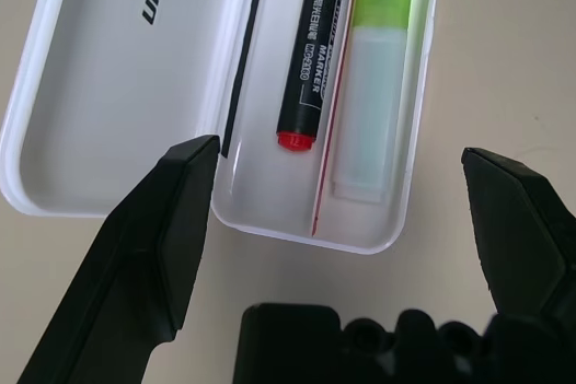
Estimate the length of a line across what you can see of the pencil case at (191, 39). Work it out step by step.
Physical size ≈ 15.5 cm
Edge pixels: (32, 20), (426, 67)
Apparent size = √((426 - 32)² + (67 - 20)²) = 397 px
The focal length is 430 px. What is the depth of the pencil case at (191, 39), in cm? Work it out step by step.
Distance from the camera = focal length · physical size / apparent size = 430 · 15.5 / 397 = 16.8 cm
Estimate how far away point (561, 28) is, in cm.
19.8
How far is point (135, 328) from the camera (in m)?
0.078
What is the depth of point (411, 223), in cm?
19.0
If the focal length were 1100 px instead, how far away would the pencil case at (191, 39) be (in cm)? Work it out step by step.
Distance from the camera = focal length · physical size / apparent size = 1100 · 15.5 / 397 = 42.9 cm
